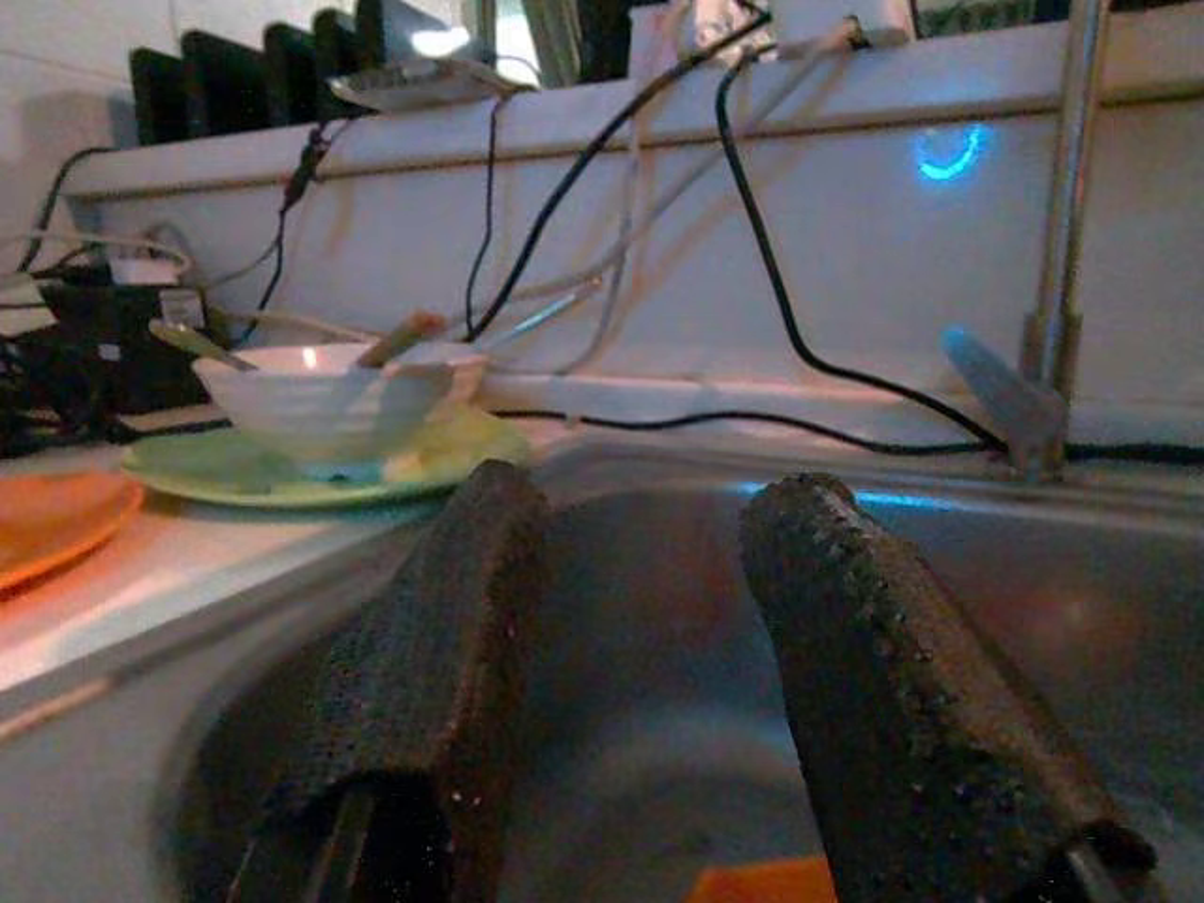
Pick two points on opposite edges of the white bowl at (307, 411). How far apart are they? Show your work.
Actual size ~ 10.3 cm
Edge pixels: (224, 411), (433, 411)
Size in the image = 433 - 224 = 209 px
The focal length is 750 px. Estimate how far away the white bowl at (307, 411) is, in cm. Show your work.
Distance from the camera = focal length * actual size / size in the image = 750 * 10.3 / 209 = 37.0 cm
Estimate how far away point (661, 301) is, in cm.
50.4
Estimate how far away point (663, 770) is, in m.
0.40
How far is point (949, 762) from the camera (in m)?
0.06
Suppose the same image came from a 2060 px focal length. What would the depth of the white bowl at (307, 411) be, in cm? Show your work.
Distance from the camera = focal length * actual size / size in the image = 2060 * 10.3 / 209 = 101.5 cm
